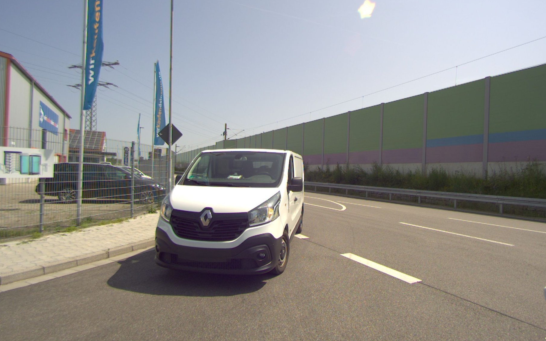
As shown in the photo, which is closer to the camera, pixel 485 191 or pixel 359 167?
pixel 485 191

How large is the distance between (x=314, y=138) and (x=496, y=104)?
16796mm

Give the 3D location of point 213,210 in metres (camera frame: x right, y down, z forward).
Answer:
(-0.84, 0.53, 4.12)

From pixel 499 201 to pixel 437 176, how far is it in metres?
3.86

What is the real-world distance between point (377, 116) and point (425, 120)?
424 cm

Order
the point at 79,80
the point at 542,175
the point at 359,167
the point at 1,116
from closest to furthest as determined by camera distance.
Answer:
the point at 79,80, the point at 542,175, the point at 1,116, the point at 359,167

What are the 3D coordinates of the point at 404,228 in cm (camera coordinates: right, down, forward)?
(347, 148, 781)

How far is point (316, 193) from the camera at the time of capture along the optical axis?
65.4 feet

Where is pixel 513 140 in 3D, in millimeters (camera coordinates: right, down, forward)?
(12440, -1512, 15323)

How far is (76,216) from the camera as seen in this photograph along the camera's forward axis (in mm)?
7007

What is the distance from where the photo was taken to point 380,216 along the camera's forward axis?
32.9 feet

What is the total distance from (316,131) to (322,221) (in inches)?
895

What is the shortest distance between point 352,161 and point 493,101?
37.1ft

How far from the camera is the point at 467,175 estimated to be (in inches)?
659

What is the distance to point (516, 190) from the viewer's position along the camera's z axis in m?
14.2

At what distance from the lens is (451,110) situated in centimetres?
1820

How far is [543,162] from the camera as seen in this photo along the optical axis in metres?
14.2

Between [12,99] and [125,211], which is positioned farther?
[12,99]

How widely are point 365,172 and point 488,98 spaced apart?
30.1 ft

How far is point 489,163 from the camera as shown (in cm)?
1626

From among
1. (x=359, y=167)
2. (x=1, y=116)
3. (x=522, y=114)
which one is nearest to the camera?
(x=522, y=114)

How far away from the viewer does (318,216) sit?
387 inches

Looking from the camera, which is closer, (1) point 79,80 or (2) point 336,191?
(1) point 79,80
